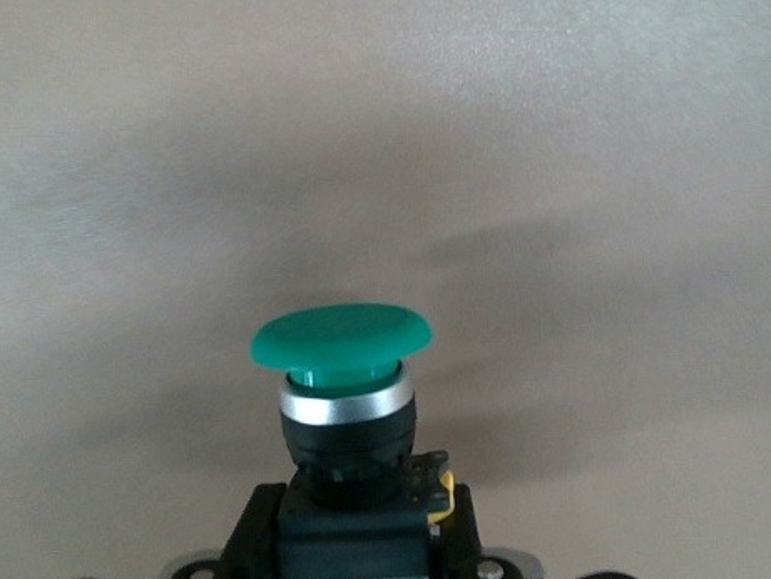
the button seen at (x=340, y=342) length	3.8 centimetres.
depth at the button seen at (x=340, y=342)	13.7 centimetres.
